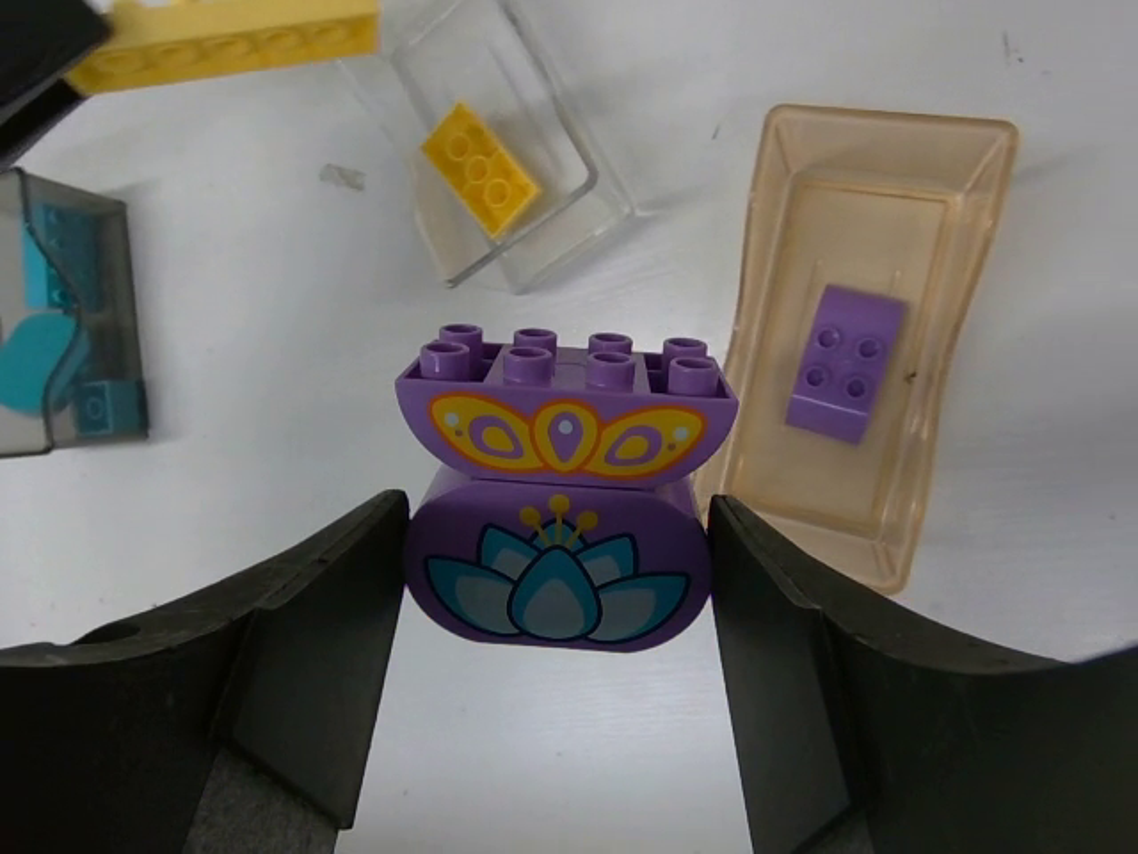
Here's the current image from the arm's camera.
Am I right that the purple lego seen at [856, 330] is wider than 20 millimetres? yes
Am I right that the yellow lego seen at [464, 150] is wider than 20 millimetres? yes
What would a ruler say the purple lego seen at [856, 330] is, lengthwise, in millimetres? 59 millimetres
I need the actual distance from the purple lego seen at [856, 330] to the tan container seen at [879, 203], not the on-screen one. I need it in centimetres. 5.9 centimetres
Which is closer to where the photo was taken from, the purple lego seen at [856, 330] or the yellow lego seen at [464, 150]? the purple lego
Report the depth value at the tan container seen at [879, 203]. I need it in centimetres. 29.0 centimetres
